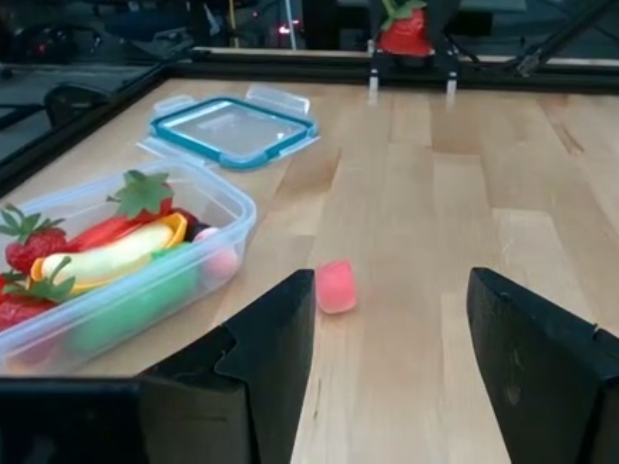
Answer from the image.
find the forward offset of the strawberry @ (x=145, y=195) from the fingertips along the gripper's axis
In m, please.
0.188
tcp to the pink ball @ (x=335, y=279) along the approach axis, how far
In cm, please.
15.4
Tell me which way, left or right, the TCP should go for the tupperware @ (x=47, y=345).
left
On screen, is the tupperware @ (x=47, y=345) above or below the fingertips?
below
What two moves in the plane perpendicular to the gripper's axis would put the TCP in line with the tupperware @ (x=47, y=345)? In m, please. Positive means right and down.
-0.158, 0.083
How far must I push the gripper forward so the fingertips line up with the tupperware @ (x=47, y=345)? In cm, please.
9.2
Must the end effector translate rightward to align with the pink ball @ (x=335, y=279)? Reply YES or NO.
NO
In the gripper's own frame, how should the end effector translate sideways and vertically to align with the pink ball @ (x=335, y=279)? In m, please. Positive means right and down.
-0.018, 0.079
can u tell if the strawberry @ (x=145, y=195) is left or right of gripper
left
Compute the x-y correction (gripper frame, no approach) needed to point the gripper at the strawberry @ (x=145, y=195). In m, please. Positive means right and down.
-0.142, 0.036
